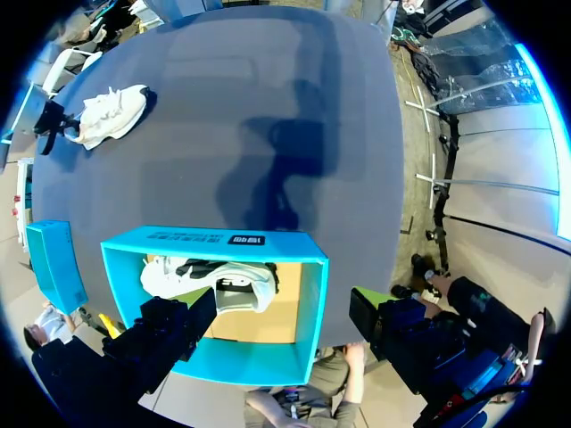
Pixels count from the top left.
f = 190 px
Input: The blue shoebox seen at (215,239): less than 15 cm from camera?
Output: no
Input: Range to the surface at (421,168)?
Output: The surface at (421,168) sits 119.7 cm from the camera.
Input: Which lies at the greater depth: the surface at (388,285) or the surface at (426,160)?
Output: Between the surface at (388,285) and the surface at (426,160), the object deeper in the scene is the surface at (426,160).
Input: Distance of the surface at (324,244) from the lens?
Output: The camera depth at the surface at (324,244) is 37.8 cm.
